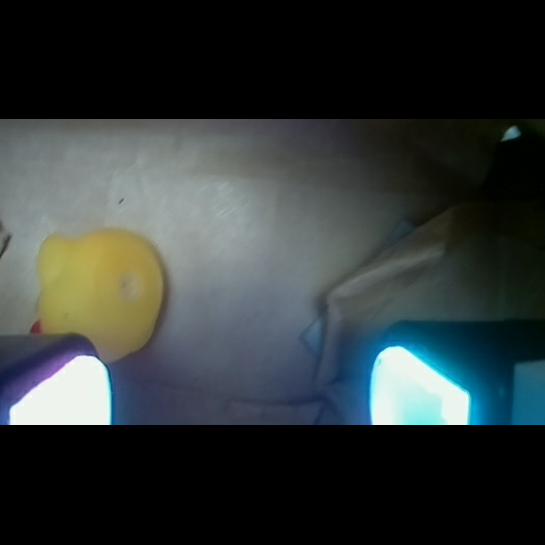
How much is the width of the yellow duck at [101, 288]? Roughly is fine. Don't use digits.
Three centimetres.

